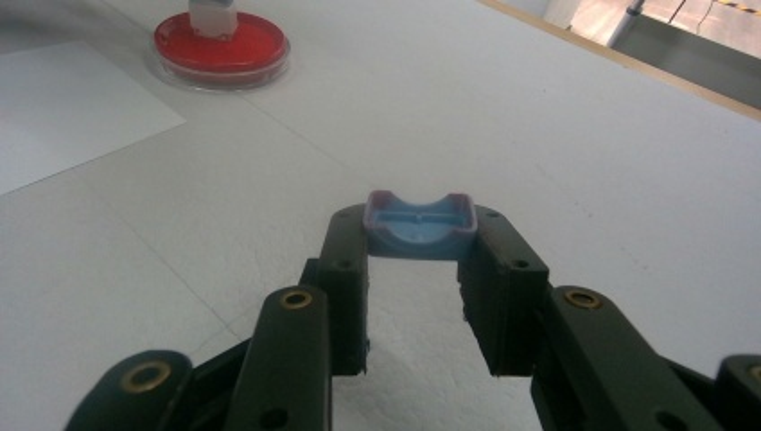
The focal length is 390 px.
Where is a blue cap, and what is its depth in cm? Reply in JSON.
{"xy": [417, 223], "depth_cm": 8.3}
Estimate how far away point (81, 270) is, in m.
0.138
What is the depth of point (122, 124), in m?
0.191
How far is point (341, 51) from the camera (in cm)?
28.1
